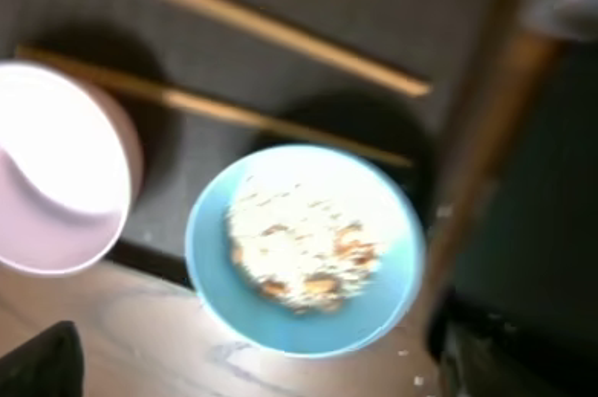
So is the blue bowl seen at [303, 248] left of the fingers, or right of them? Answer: That's right.
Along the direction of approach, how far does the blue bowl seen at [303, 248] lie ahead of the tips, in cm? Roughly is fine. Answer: 18cm from the fingertips.
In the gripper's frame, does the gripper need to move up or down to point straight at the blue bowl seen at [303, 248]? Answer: It's down in the gripper's frame.
